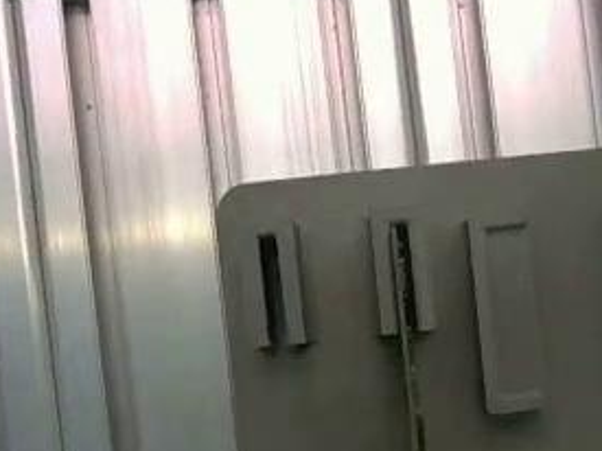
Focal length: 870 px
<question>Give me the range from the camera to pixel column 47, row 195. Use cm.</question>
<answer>27.6</answer>
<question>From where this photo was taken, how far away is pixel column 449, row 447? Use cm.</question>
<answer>25.1</answer>
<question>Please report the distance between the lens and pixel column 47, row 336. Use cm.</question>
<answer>27.1</answer>
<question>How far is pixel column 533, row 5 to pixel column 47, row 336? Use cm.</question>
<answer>18.2</answer>
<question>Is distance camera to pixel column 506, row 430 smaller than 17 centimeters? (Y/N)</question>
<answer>N.</answer>
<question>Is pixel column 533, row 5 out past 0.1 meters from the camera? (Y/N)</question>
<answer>Y.</answer>
